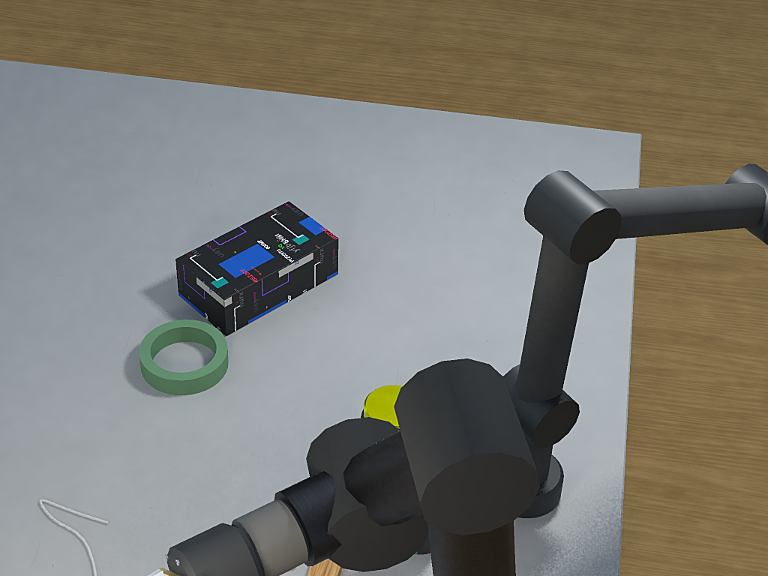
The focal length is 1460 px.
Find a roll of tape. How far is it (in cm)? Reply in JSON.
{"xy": [186, 379], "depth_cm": 164.5}
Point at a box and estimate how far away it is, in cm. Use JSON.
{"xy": [257, 267], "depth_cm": 173.8}
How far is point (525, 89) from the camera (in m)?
3.74
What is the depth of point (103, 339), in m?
1.72
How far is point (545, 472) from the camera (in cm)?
152.2
